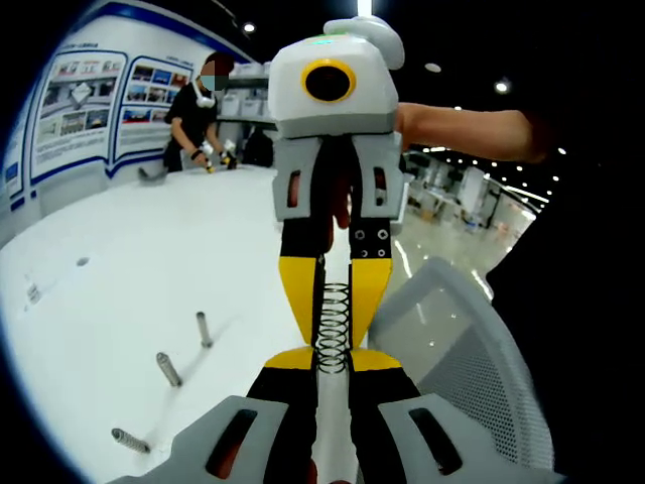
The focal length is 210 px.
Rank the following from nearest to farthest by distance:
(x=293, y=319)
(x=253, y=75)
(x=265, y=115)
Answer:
(x=293, y=319) < (x=253, y=75) < (x=265, y=115)

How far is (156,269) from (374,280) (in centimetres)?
41.0

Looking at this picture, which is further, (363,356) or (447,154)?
(447,154)

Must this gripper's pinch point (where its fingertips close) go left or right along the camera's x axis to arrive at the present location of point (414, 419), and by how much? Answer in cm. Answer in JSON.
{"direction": "right", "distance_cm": 2.5}

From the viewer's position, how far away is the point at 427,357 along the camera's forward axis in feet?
0.796

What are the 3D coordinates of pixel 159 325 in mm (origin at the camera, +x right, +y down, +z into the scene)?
(-238, 112, 222)

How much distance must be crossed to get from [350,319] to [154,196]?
35.60 inches

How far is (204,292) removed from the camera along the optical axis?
31.2 centimetres

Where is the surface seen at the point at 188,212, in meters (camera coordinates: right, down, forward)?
(-0.439, -0.111, 0.575)

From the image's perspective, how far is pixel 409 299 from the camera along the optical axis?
324mm

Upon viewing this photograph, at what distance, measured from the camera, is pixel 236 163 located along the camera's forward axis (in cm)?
139.6

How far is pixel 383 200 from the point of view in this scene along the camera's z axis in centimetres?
11.4

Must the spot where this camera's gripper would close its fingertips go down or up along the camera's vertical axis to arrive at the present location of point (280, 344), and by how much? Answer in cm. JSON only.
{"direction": "down", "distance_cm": 7.6}

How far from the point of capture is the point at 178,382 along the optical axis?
163 millimetres

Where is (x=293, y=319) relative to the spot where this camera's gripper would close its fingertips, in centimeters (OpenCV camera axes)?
(-5.5, 5.5, 20.6)

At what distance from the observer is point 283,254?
0.112 meters

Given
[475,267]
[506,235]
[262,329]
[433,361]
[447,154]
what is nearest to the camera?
[433,361]

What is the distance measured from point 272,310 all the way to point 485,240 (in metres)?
5.616

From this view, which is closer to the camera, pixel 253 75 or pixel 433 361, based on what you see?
pixel 433 361

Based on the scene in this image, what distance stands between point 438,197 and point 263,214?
549.8cm

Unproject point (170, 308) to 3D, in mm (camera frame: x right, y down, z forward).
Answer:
(-240, 94, 256)

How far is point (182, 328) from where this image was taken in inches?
9.30

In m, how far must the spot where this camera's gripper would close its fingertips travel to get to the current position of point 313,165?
0.109

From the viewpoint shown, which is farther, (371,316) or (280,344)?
(280,344)

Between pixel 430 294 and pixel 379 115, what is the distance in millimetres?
274

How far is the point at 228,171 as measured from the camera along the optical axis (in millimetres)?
1272

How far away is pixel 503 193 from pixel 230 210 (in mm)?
6571
